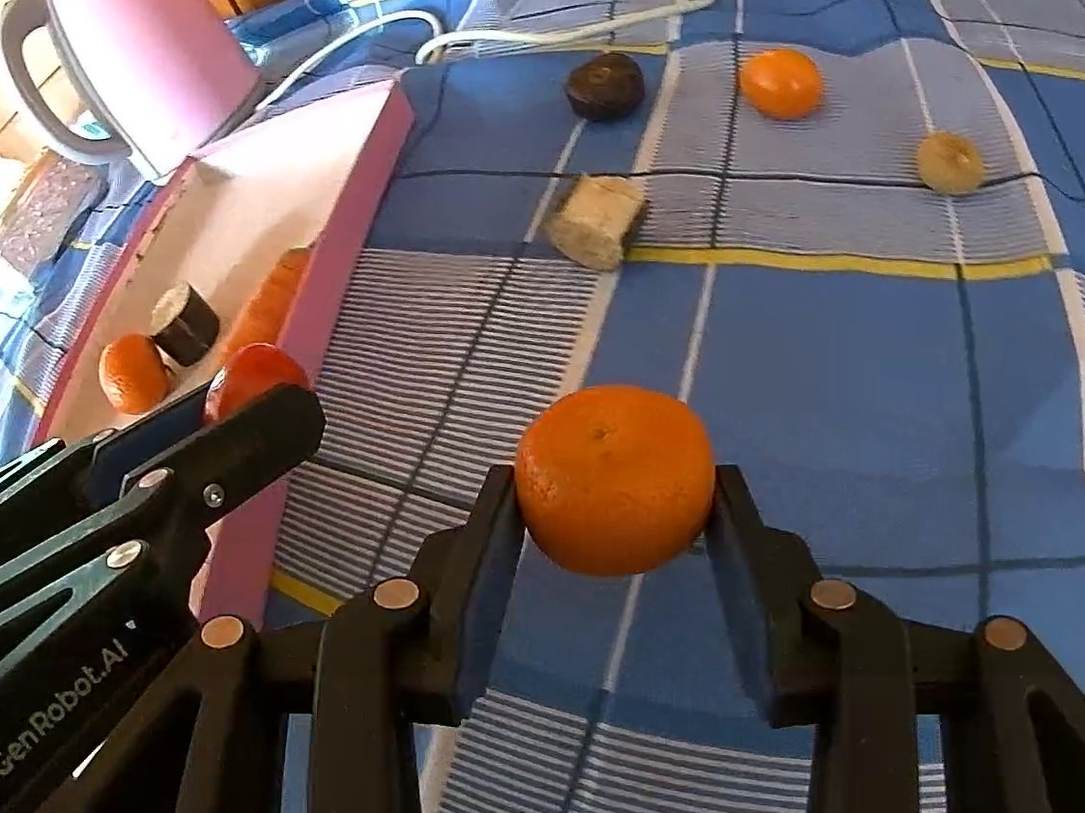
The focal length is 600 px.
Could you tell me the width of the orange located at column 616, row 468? 3.6 centimeters or so.
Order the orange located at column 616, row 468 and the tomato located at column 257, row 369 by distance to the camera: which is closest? Looks like the orange.
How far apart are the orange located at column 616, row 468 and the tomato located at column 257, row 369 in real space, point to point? Roughly 9.2 centimeters in a straight line.
